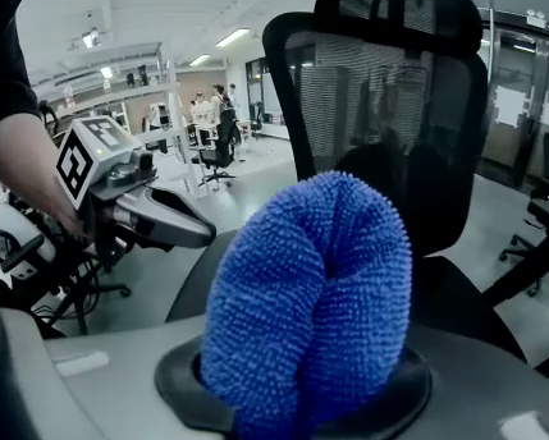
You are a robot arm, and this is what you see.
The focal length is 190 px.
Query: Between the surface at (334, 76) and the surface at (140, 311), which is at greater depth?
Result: surface at (140, 311)
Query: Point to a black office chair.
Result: (380, 106)
